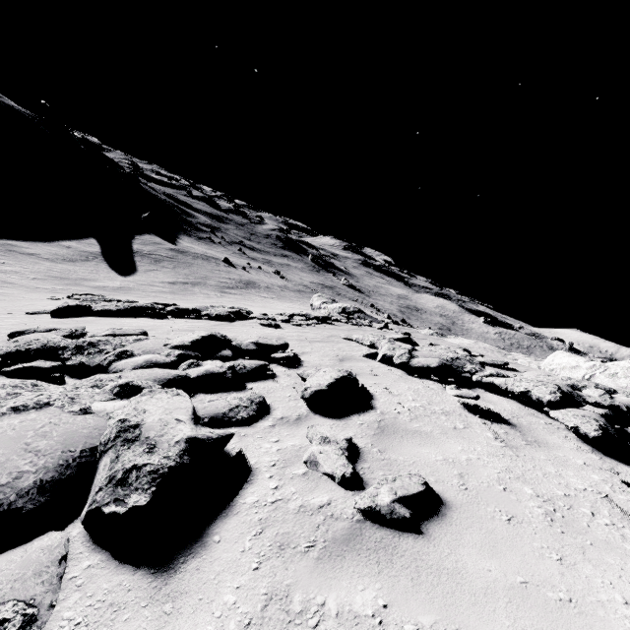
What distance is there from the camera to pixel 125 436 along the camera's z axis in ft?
9.46

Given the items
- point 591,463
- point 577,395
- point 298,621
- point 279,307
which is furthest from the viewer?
point 279,307

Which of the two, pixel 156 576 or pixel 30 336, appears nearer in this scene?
pixel 156 576

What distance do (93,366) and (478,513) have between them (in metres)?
6.50

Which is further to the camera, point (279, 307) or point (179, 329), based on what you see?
point (279, 307)

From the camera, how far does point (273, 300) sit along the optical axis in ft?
147

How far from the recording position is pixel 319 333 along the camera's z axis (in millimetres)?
12836

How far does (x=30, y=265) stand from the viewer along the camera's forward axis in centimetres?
3184

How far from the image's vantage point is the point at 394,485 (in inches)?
108

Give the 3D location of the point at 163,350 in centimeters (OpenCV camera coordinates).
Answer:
(-300, 71, 625)

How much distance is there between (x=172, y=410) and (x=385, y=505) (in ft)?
7.68

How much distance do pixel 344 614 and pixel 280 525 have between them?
770 millimetres

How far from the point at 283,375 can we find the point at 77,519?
13.7 ft

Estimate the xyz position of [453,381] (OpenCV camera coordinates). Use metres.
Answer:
(3.20, 1.54, 7.29)

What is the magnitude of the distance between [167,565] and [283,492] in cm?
100

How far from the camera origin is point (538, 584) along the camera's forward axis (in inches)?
79.4

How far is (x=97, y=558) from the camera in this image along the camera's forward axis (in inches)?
83.6

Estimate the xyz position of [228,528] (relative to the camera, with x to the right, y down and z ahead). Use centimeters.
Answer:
(-66, 163, 240)

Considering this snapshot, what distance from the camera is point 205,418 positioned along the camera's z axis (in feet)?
13.3

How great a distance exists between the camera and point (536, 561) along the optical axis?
2178 mm

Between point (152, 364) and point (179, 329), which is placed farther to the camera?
point (179, 329)

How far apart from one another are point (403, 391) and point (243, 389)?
9.38 feet

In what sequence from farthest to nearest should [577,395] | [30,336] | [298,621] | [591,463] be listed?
1. [30,336]
2. [577,395]
3. [591,463]
4. [298,621]
